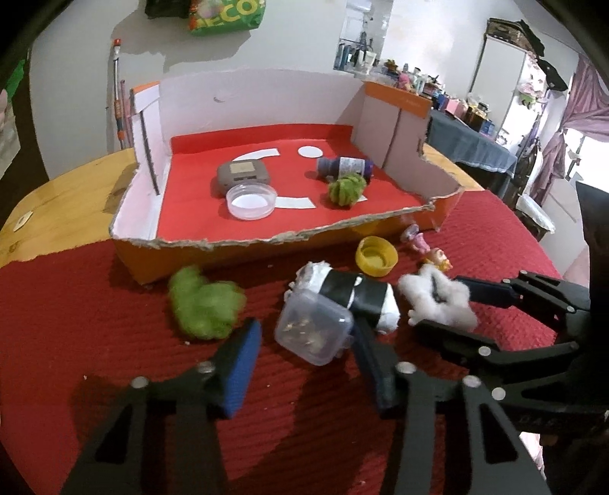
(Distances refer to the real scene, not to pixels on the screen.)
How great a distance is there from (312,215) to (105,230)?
201mm

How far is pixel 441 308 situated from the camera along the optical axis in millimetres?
130

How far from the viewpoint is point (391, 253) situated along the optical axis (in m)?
0.166

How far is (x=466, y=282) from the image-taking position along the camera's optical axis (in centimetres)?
14.9

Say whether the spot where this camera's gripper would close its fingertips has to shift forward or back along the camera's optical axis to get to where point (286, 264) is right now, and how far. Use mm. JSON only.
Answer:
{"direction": "forward", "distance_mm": 30}

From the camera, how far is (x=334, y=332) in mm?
105

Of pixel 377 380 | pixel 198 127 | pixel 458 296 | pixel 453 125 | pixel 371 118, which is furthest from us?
pixel 453 125

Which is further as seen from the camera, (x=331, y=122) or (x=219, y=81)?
(x=331, y=122)

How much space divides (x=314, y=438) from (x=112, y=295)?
158 mm

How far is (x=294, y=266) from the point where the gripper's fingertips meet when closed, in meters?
0.045

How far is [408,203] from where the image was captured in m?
0.214

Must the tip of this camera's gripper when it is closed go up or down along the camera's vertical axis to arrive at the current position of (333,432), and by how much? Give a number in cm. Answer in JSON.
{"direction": "down", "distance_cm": 5.0}

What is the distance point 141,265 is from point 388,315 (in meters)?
0.146

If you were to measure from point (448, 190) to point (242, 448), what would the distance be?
0.850 feet

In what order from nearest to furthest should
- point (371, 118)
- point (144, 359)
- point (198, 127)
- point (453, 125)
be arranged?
point (144, 359) < point (198, 127) < point (371, 118) < point (453, 125)

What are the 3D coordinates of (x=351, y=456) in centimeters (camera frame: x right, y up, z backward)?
(2.4, -9.7, -8.6)

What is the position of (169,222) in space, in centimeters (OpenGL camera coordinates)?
(-11.1, 3.4, -16.7)

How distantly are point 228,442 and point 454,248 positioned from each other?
0.244 meters

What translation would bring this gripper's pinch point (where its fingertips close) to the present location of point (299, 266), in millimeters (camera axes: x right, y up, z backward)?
(-3, 33, -31)

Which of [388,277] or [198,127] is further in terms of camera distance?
[198,127]

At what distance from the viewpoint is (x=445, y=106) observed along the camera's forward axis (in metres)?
1.007

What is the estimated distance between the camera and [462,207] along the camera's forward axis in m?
0.264

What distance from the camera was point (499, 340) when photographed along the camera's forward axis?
137 mm

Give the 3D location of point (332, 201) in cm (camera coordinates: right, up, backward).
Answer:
(2.4, 5.6, -20.2)

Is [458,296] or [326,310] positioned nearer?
[326,310]

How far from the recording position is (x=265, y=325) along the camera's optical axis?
0.130m

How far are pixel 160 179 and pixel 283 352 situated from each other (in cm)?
20.9
